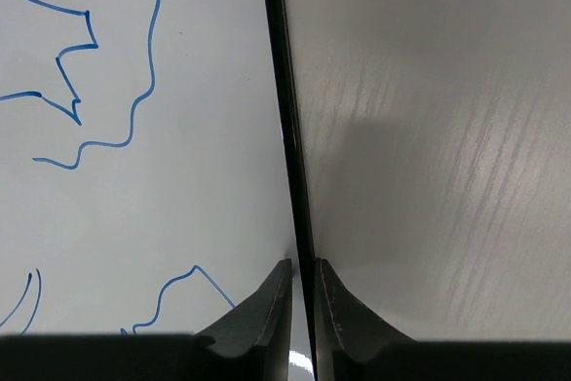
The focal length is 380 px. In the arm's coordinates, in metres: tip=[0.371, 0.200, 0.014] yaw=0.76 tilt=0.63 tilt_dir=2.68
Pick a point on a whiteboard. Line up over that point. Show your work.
Whiteboard: pixel (138, 210)
Going straight down, the gripper lands at: (307, 262)
Error right in the image: about -0.079 m
Error up in the image: about 0.017 m
Image right, in the arm's axes = (cos(yaw), sin(yaw)) = (cos(0.76), sin(0.76)) = (0.725, 0.689)
Image up, in the arm's axes = (-sin(yaw), cos(yaw)) = (-0.689, 0.725)
Move = error right * image right + error up * image up = -0.079 * (0.725, 0.689) + 0.017 * (-0.689, 0.725) = (-0.069, -0.042) m
New position = tip + move = (0.371, 0.200) + (-0.069, -0.042) = (0.302, 0.158) m
Distance to move = sqrt((-0.069)^2 + (-0.042)^2) = 0.081 m
Already lined up (within 0.02 m)? 0.081 >= 0.02, so no
